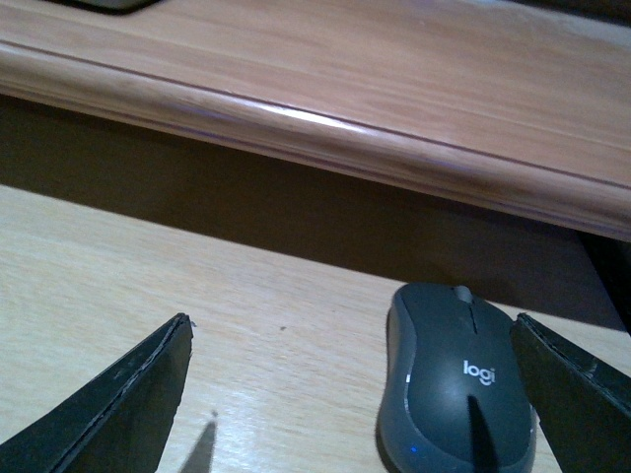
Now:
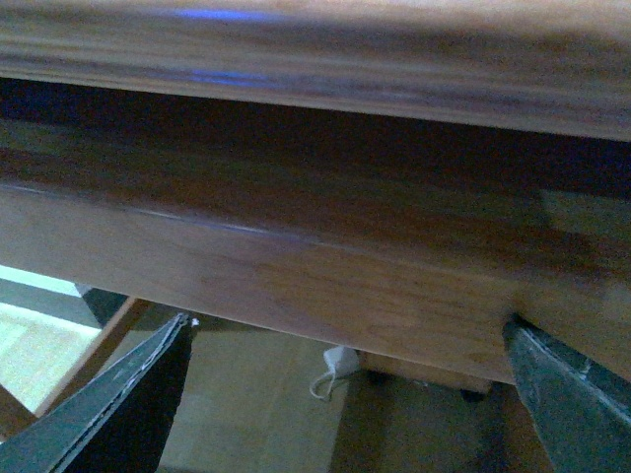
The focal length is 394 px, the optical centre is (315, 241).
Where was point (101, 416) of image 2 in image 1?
on the gripper
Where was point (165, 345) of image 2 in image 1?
on the gripper
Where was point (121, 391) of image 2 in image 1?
on the gripper
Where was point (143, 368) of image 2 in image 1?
on the gripper
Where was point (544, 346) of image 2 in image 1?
on the gripper
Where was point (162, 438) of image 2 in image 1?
on the gripper
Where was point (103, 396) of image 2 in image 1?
on the gripper
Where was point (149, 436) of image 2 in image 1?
on the gripper
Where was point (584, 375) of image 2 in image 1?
on the gripper
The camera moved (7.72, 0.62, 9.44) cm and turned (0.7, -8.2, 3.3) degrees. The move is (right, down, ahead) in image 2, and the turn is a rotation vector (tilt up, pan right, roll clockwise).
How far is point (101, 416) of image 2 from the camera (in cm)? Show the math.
Match in image 1: it moves with the camera, so can't triangulate
Estimated depth ≈ 6.6 cm
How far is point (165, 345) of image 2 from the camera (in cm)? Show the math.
Match in image 1: it moves with the camera, so can't triangulate
Estimated depth ≈ 8.5 cm
